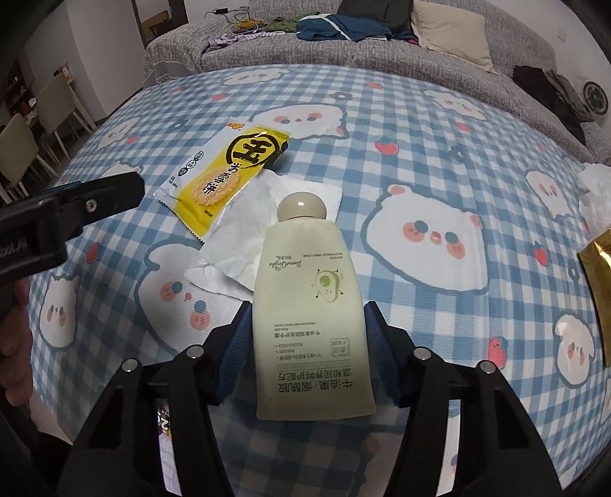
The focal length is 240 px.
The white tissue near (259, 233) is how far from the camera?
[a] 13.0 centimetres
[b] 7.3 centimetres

[a]

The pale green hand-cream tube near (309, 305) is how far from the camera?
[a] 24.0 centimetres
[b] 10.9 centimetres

[b]

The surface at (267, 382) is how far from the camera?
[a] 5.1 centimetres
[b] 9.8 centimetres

[b]

